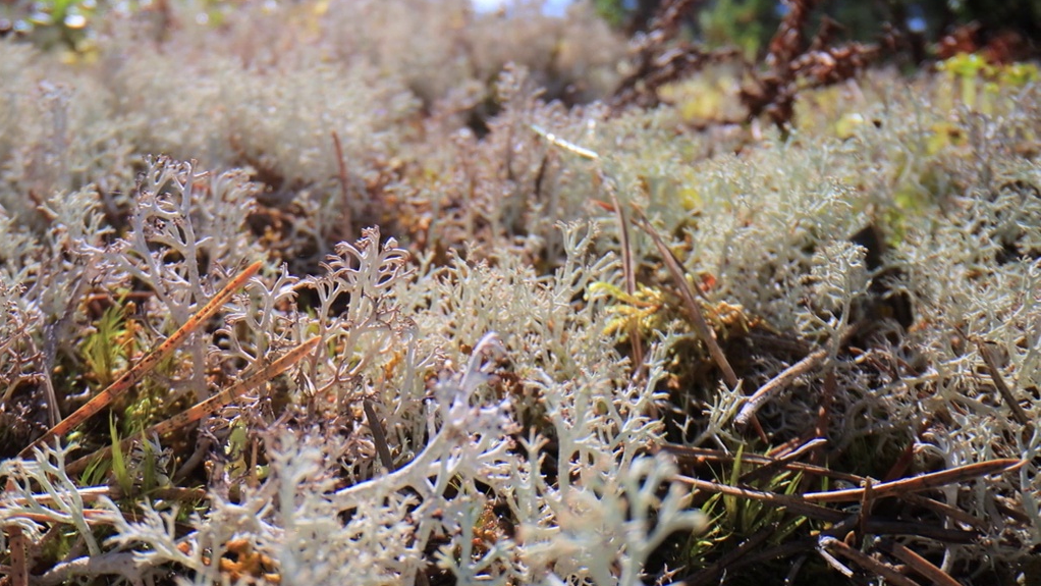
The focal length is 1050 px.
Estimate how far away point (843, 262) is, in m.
0.16
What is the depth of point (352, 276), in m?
0.15
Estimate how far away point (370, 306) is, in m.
0.15
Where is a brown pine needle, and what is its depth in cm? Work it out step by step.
Location: (208, 405)
Edge pixels: (67, 472), (320, 341)
Size in the image = √((320 − 67)² + (472 − 341)²) = 285 px
True size ≈ 4.1 cm
Distance from the camera = focal length × true size ÷ size in the image = 1050 × 4.1 ÷ 285 = 15.1 cm
